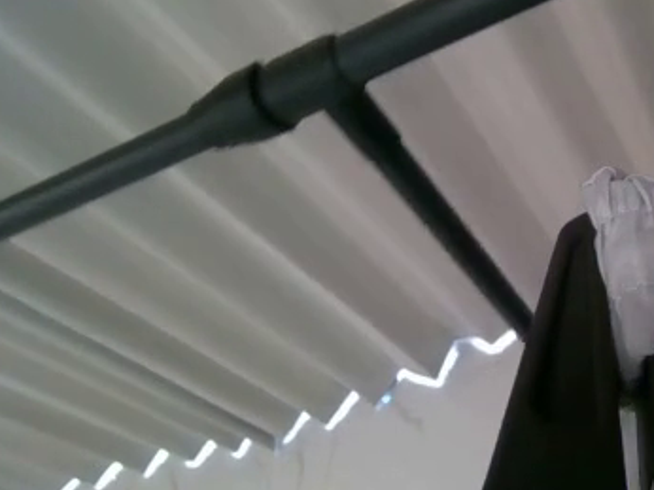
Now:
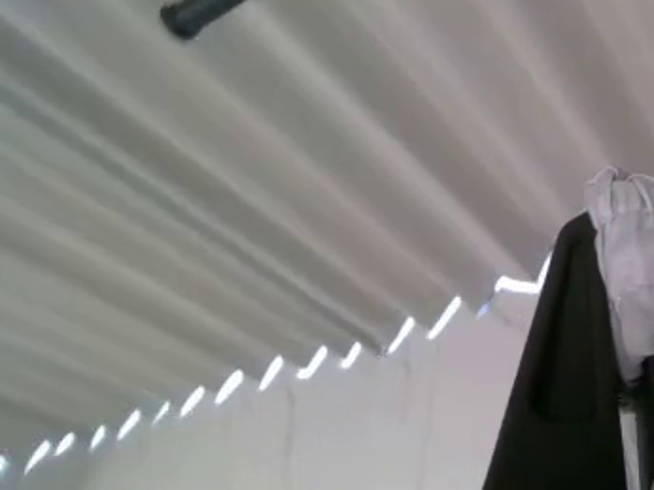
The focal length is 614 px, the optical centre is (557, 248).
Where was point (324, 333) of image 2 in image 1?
[212, 429]
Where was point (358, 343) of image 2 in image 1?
[248, 437]
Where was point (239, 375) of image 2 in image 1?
[117, 467]
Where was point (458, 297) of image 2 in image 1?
[355, 393]
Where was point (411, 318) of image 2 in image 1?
[305, 413]
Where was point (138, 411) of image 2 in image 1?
out of view
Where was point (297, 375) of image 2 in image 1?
[184, 465]
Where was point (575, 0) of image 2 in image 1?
[457, 118]
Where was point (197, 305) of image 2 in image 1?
[67, 402]
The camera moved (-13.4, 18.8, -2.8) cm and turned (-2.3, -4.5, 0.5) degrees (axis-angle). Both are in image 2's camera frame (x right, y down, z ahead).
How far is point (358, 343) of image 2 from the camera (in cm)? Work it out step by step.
Same point in image 1: (248, 437)
Lens distortion: small
Corrected for the turn = (248, 437) rotated by (2.3, 4.5, -0.5) degrees = (311, 407)
Parallax in y = 407 - 343 = 64 px
Pixels from centre = 407 - 248 = 159 px
Depth = (focal length * move down - pixels from centre * move ahead) / parallax = (614 * 18.8 - 159 * (-2.8)) / 64 = (11543.2 - (-445.2)) / 64 = 11988.4 / 64 = 187.3 cm
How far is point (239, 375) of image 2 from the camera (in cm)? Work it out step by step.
Same point in image 1: (117, 467)
Lens distortion: too large to triangulate
Depth by eye ≈ 204.5 cm
